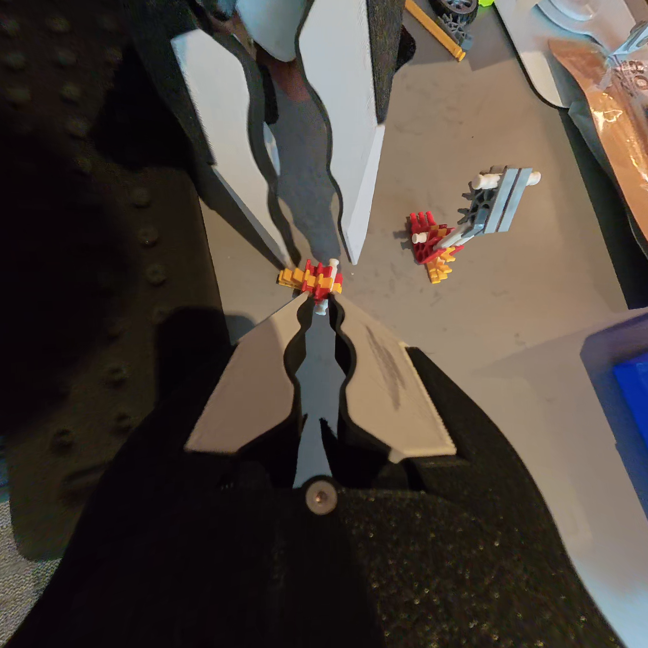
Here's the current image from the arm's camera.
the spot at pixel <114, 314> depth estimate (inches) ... 5.1
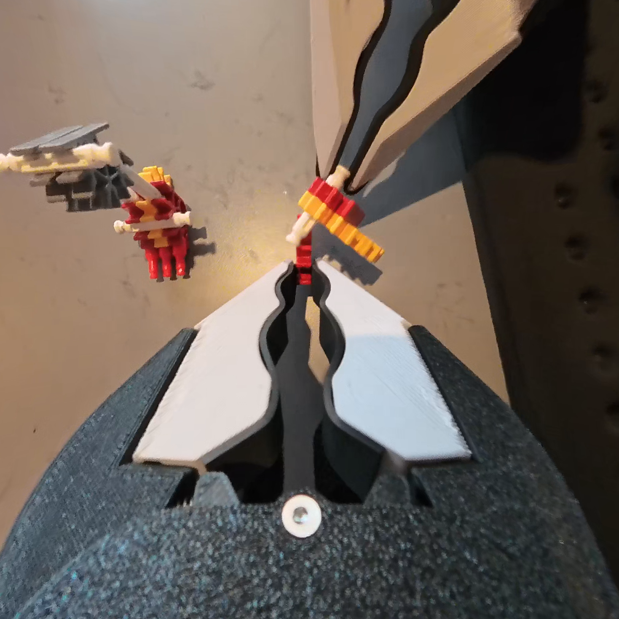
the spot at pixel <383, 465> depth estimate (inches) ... 2.6
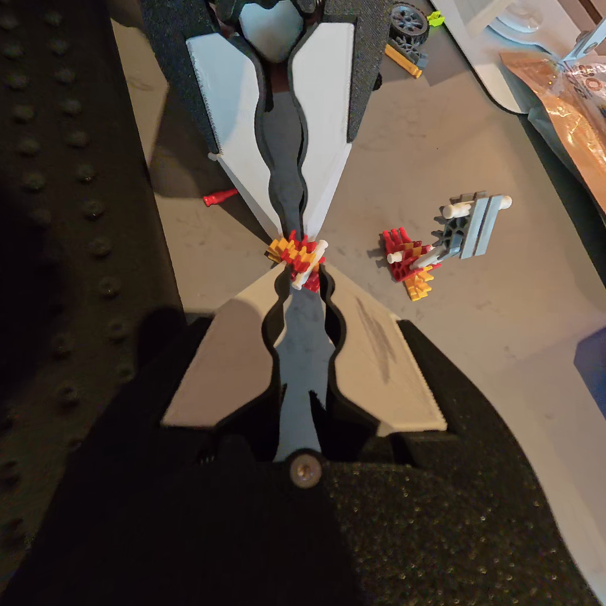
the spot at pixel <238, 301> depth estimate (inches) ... 4.1
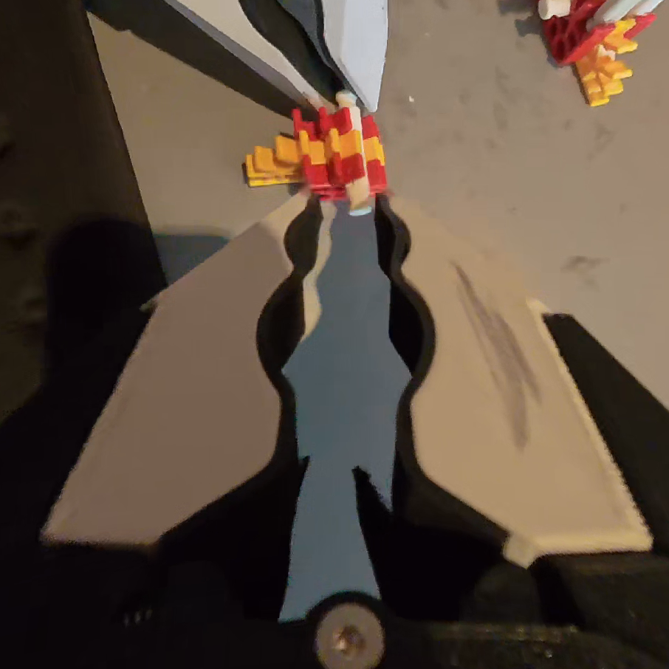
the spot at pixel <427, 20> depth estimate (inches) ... 6.7
